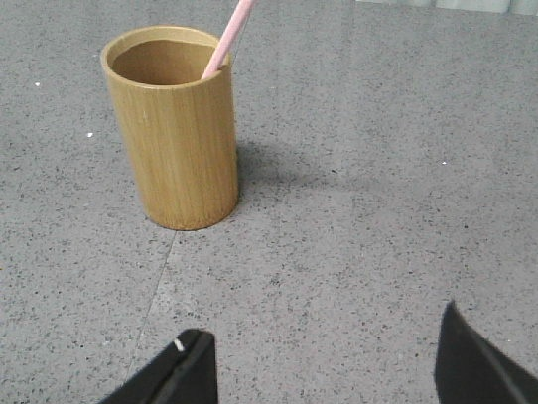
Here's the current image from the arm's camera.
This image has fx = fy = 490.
<question>How far is the bamboo-coloured cylinder from the fingertips, broken down into sideways, up-down and forward-back? (in cm) Answer in a sentence.</question>
<answer>I can touch the bamboo-coloured cylinder with my fingertips by moving 9.3 cm to the left, 2.8 cm up and 21.7 cm forward.</answer>
<question>How far is the pale pink chopstick from the end effector fingertips? (in cm) Answer in a sentence.</question>
<answer>The pale pink chopstick sits 23.1 cm from the gripper's fingertips.</answer>
